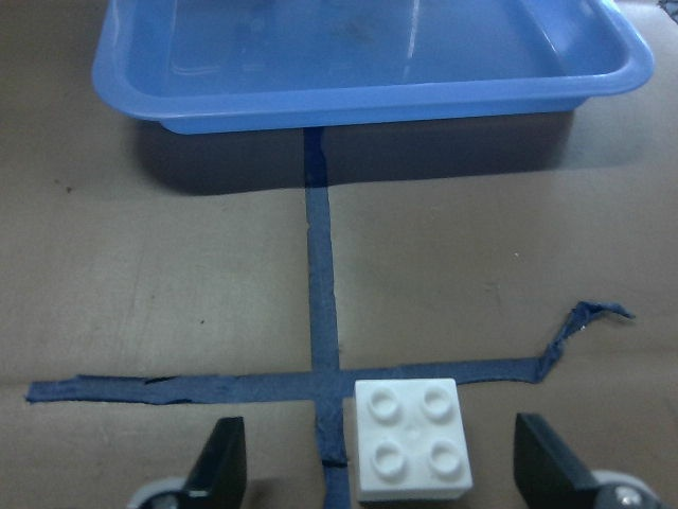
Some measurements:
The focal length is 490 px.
the tray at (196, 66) lateral offset from jaws (cm; positive means right)	-9.3
fingertip plane to the tray (cm)	12.5
the tray up/down from approach axis (gripper frame) (cm; use signs: + is down)	-15.2
